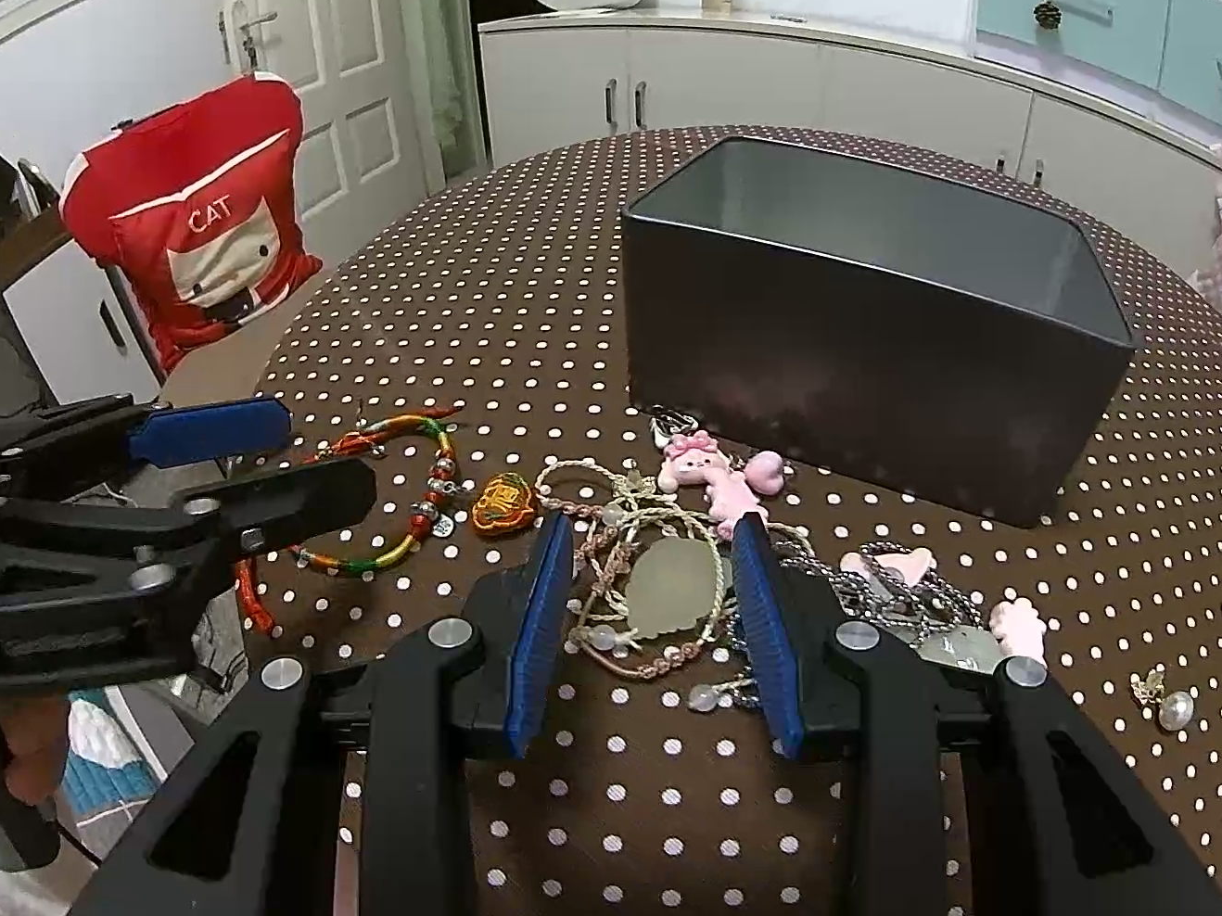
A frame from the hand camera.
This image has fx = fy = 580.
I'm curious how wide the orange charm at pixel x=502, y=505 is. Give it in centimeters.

1.9 centimeters

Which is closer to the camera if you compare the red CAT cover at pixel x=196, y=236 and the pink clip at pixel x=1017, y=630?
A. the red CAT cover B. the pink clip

B. the pink clip

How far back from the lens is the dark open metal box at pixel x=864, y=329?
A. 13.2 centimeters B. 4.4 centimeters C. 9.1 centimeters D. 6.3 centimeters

A. 13.2 centimeters

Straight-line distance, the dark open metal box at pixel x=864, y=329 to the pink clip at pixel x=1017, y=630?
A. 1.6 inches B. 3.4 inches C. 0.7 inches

B. 3.4 inches

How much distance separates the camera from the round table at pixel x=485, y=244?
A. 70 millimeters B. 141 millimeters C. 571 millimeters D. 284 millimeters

D. 284 millimeters

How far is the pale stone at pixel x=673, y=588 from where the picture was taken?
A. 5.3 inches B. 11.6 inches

A. 5.3 inches

